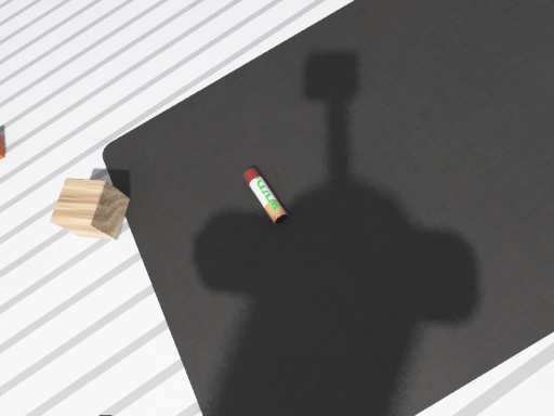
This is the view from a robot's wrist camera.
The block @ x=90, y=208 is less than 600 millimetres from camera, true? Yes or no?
Yes
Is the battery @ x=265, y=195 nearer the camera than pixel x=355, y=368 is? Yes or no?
No
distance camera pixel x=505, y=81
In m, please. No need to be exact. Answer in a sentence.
From the viewpoint of this photo, pixel x=505, y=81 is 0.29 metres away.
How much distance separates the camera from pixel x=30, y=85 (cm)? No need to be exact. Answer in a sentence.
Pixel x=30, y=85 appears at a camera distance of 40 centimetres.
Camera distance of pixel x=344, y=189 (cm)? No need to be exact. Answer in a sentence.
The depth of pixel x=344, y=189 is 29 centimetres.
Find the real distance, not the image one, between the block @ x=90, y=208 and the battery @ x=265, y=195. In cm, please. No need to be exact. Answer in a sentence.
The distance of the block @ x=90, y=208 from the battery @ x=265, y=195 is about 12 centimetres.
